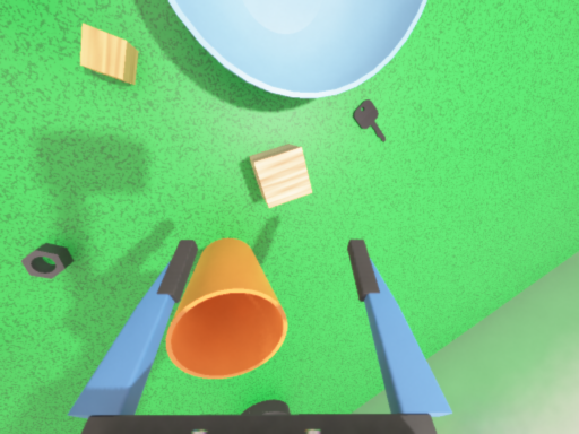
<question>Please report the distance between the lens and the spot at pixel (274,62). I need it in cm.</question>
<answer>around 18.5 centimeters</answer>
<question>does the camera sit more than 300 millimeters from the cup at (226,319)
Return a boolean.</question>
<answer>false</answer>
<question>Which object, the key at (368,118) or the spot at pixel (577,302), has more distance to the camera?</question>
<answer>the spot at pixel (577,302)</answer>
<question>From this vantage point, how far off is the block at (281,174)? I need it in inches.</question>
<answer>around 7.6 inches</answer>
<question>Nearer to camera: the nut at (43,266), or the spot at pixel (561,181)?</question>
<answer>the nut at (43,266)</answer>
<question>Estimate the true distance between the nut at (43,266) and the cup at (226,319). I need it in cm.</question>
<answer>around 16.8 centimeters</answer>
